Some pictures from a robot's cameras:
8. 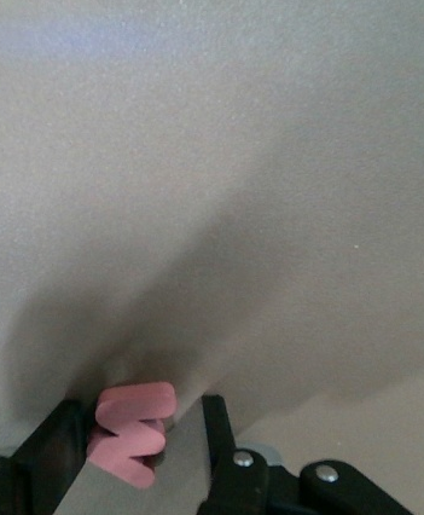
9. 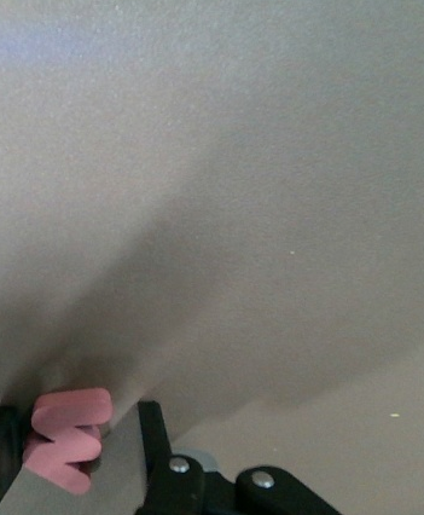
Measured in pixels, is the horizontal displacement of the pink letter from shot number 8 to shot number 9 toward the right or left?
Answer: Left
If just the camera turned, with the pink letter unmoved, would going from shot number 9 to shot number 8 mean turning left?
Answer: Yes
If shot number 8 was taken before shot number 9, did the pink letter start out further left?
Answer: No
